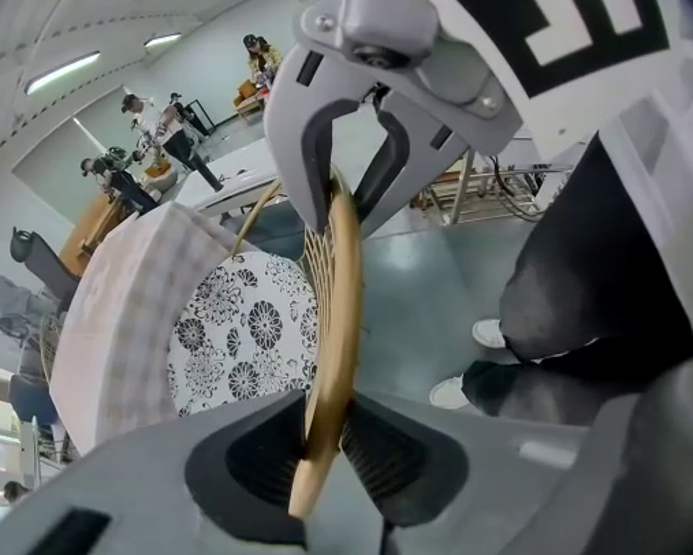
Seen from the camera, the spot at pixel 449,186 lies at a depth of 1236 mm.
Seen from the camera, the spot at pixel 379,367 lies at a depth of 781 mm.
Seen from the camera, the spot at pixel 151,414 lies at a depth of 255 mm.
